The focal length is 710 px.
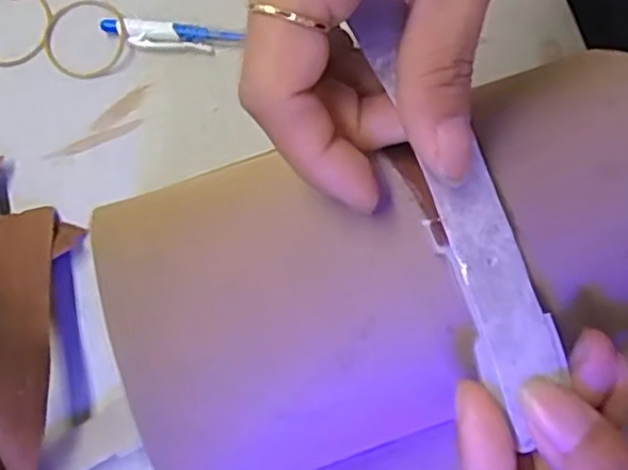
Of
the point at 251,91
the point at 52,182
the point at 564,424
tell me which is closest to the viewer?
the point at 251,91

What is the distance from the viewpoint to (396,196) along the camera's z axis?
201mm

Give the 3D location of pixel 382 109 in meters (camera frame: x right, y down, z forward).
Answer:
(0.019, -0.035, 0.193)

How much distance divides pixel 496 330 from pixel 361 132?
63mm

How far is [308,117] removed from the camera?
0.169 metres

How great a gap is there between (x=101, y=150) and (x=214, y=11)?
0.092 meters

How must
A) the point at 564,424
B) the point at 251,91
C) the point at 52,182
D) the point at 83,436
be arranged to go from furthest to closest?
the point at 52,182 > the point at 83,436 > the point at 564,424 > the point at 251,91

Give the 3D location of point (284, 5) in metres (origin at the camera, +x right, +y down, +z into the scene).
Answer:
(-0.007, -0.053, 0.158)

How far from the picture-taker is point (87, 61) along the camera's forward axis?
13.47 inches

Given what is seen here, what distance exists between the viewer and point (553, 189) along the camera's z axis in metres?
0.206

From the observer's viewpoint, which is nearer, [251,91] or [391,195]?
[251,91]

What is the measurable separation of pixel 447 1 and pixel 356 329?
0.296ft

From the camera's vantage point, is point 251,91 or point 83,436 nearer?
point 251,91

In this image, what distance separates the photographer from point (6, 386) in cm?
26.9

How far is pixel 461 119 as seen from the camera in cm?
18.0

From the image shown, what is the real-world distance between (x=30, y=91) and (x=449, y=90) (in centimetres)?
24.1

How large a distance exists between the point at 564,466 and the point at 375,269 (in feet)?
0.216

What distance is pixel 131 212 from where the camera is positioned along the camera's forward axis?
0.717ft

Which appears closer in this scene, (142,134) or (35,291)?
(35,291)

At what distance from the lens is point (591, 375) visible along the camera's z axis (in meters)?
0.196

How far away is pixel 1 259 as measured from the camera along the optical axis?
0.298 m

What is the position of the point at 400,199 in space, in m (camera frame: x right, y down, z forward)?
(0.024, -0.010, 0.201)

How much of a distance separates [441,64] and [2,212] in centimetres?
23.2
